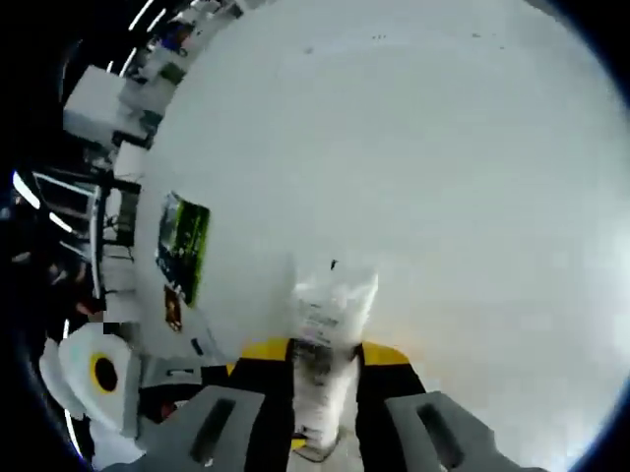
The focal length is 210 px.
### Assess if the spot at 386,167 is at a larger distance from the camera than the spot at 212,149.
nope

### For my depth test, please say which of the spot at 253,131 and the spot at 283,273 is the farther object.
the spot at 253,131

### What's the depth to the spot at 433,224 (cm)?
11 cm

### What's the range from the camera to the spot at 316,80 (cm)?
16 cm

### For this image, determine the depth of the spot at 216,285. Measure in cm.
19 cm

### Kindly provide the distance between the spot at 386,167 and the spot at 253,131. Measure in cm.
14 cm

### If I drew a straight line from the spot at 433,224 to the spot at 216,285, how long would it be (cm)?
20 cm

